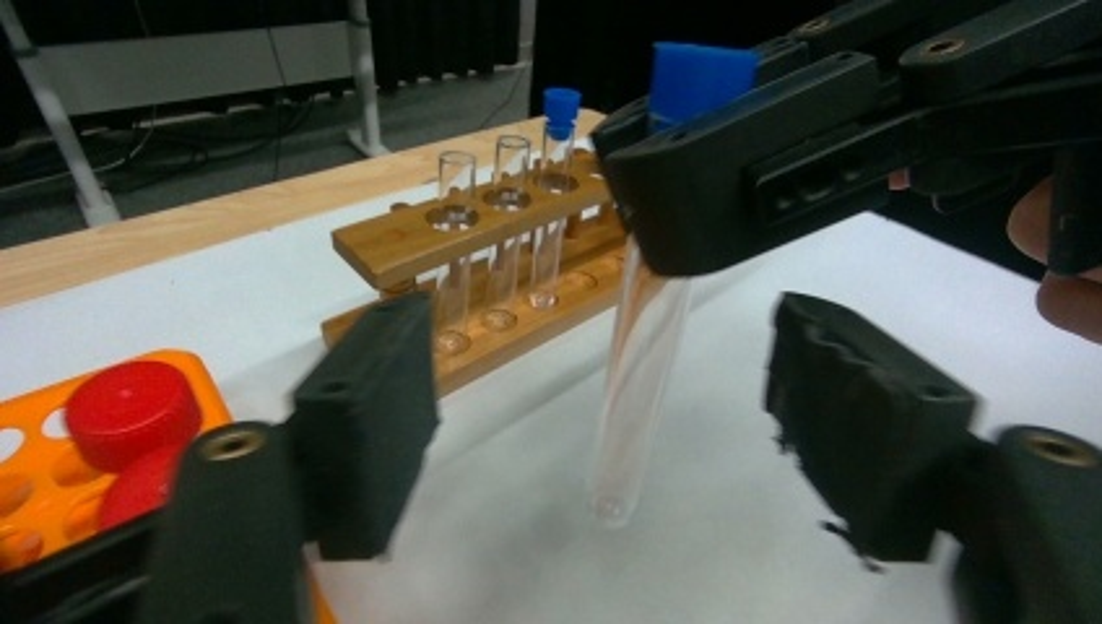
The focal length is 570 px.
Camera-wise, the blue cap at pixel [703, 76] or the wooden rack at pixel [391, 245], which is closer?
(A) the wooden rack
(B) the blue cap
B
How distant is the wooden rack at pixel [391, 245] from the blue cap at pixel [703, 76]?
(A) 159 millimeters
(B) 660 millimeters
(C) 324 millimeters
A
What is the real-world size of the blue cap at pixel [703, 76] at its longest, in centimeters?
1.4 centimeters.
